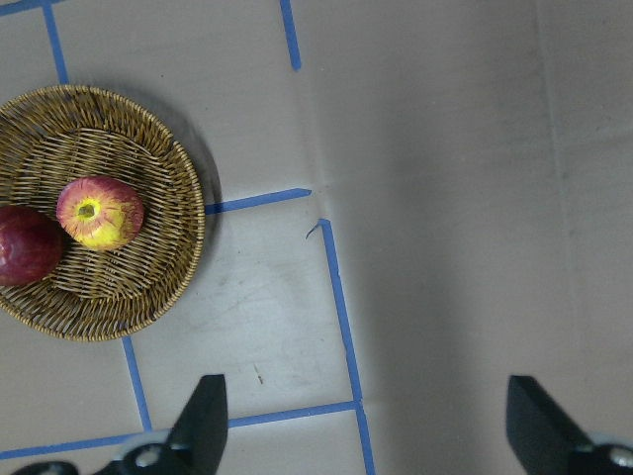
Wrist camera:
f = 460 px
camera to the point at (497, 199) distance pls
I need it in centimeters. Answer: 46.4 centimeters.
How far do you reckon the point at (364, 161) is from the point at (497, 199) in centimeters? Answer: 14.0 centimeters.
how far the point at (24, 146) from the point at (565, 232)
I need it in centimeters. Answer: 55.4 centimeters.
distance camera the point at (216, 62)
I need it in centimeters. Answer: 45.1 centimeters.
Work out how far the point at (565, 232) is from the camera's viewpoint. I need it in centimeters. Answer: 46.7 centimeters.
